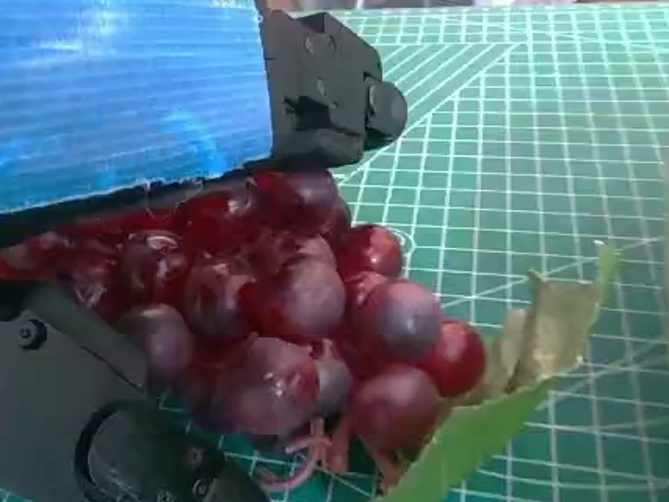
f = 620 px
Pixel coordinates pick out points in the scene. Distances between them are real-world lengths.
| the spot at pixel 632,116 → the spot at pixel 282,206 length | 0.167 metres |
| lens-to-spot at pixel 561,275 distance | 0.179 metres |
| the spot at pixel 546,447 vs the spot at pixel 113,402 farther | the spot at pixel 546,447 |
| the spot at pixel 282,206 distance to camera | 0.133 metres |
